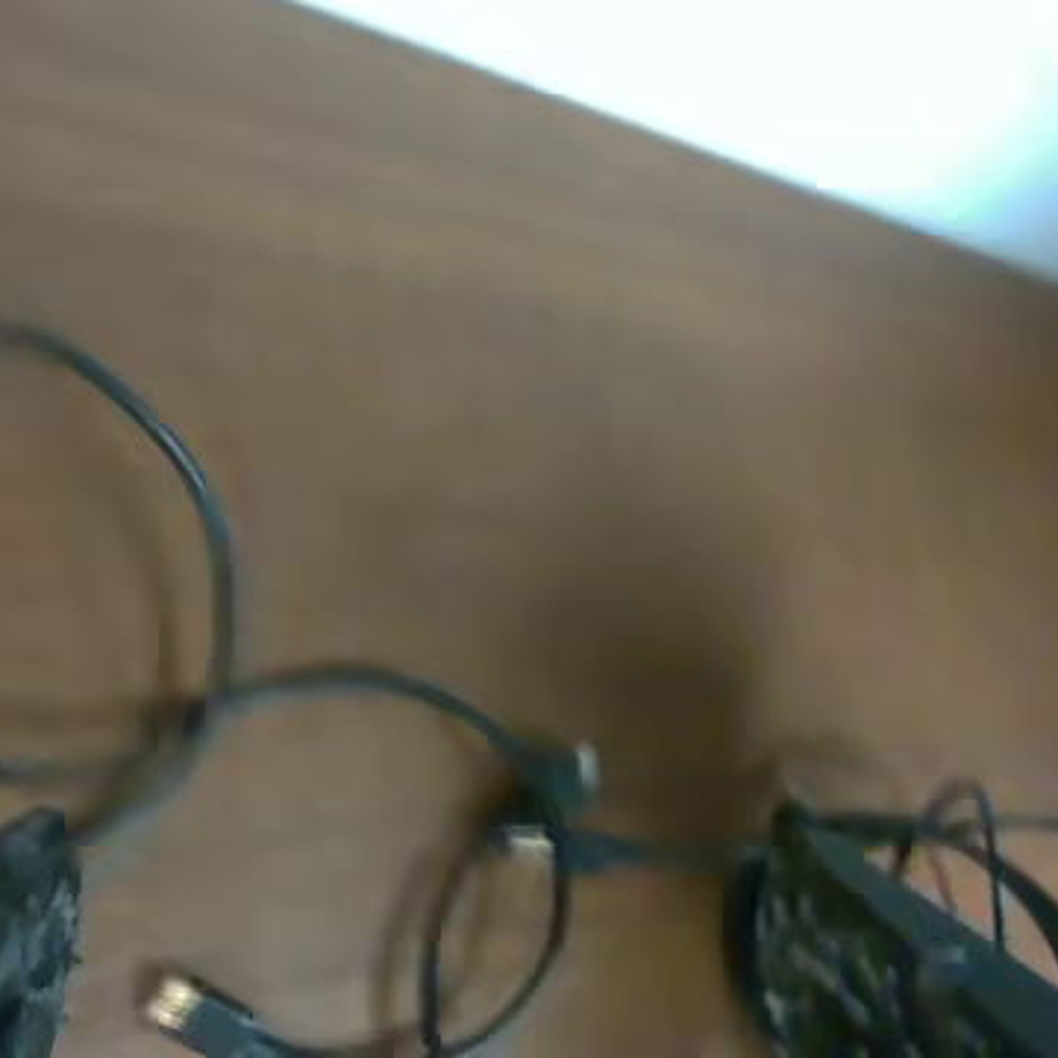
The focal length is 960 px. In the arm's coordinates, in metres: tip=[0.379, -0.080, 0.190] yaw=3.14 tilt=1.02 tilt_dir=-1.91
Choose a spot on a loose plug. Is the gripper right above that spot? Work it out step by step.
Loose plug: at (183, 1009)
Spot straight below the gripper: (75, 959)
Gap right in the image ≈ 0.031 m
Gap up in the image ≈ -0.012 m
Image right, in the arm's axes = (cos(yaw), sin(yaw)) = (cos(3.14), sin(3.14)) = (-1.000, 0.002)
Image up, in the arm's axes = (-sin(yaw), cos(yaw)) = (-0.002, -1.000)
Move = gap right × image right + gap up × image up = 0.031 × (-1.000, 0.002) + (-0.012) × (-0.002, -1.000) = (-0.031, 0.012) m
New position = tip + move = (0.379, -0.080) + (-0.031, 0.012) = (0.348, -0.068) m
Length of the move = √((-0.031)² + 0.012²) = 0.033 m
Lined up (within 0.02 m)? 0.033 ≥ 0.02, so no
